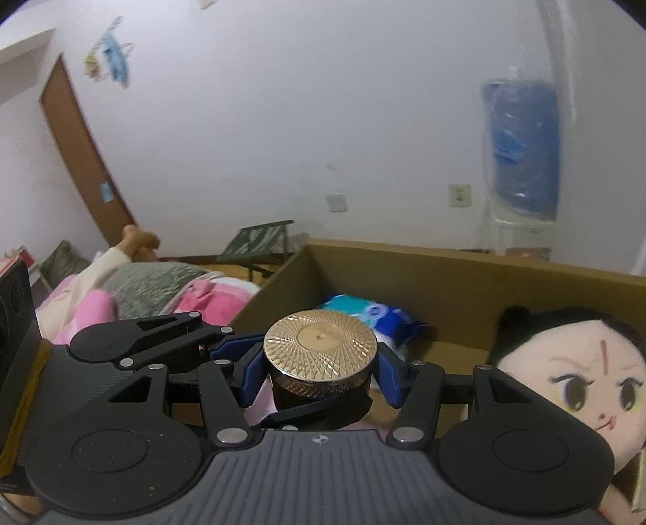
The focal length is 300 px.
Seen from the camera, which is farther off, the point at x=543, y=190 or the point at x=455, y=309?
Answer:
point at x=543, y=190
If you stretched a string from the point at x=509, y=196 straight to the point at x=265, y=222, how long would it be (mm)? Digits only.
Answer:
1114
Is distance camera to the point at x=145, y=104 smaller than 2200 mm? (yes/no)
Answer:
Yes
What's the z-distance of the point at x=265, y=222 from the camera (mm)? Digits only.
Answer:
1484
Guess how far the point at x=509, y=196 is from the lens. Answer in mm. Digits only.
Answer:
748
